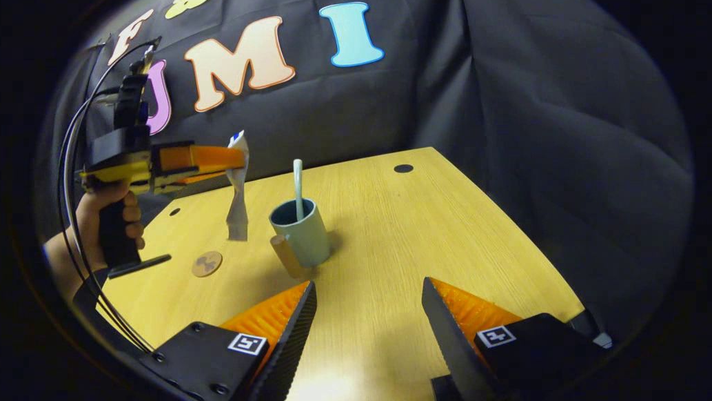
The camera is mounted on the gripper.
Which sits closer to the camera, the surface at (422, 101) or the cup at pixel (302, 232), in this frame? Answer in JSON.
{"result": "cup at pixel (302, 232)"}
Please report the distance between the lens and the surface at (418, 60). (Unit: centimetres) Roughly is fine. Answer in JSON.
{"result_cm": 58}
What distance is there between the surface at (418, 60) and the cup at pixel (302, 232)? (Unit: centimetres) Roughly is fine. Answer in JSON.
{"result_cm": 71}
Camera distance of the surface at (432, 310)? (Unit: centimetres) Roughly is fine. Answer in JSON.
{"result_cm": 12}
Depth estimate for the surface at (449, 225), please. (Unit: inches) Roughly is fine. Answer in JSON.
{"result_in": 15}
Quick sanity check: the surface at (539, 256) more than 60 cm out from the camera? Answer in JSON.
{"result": false}
